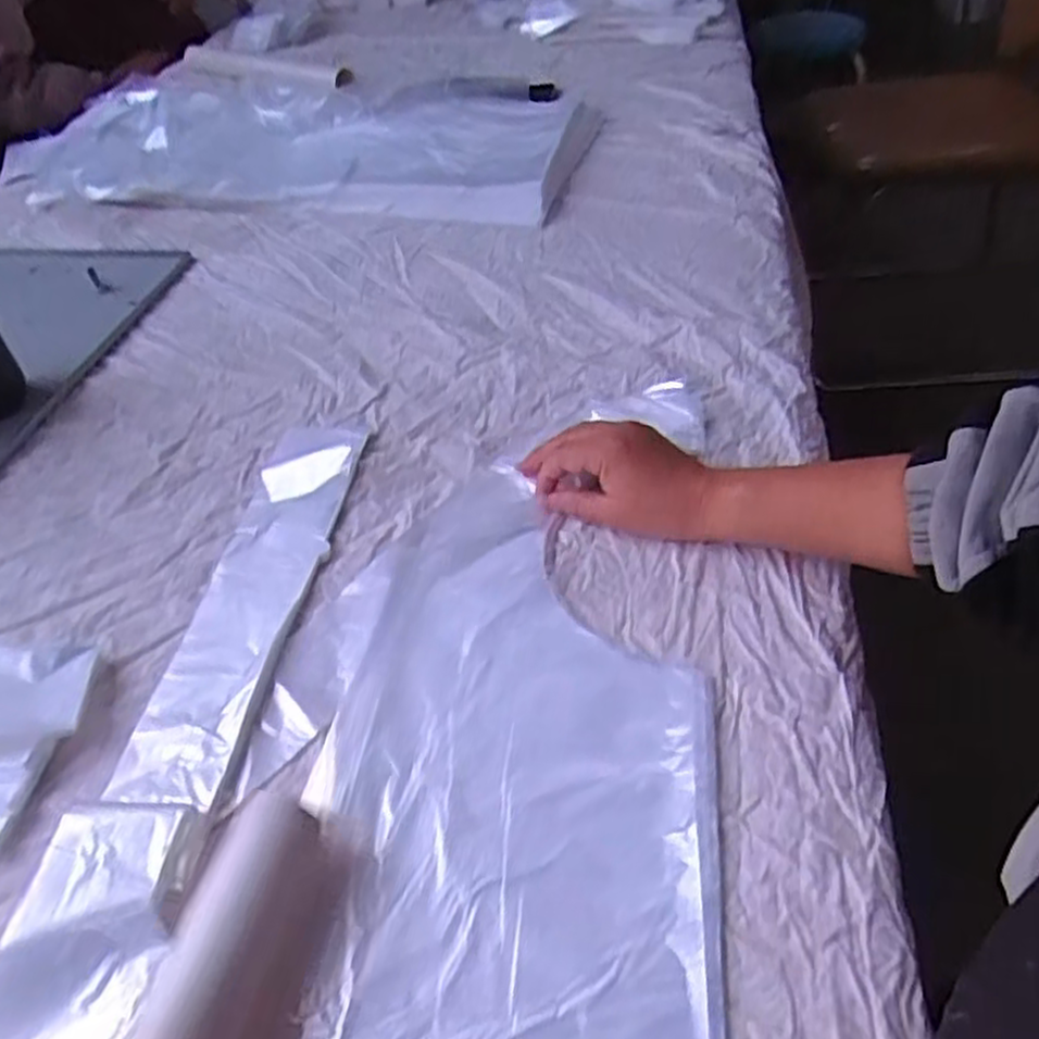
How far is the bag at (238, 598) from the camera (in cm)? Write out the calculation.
Edge pixels: (345, 428), (160, 803)
Real span ≈ 25.8 cm
Span in the image = √((345 − 160)² + (803 − 428)²) = 418 px
Focal length ≈ 830 px
Depth = focal length × real span ÷ span in the image = 830 × 25.8 ÷ 418 = 51.2 cm
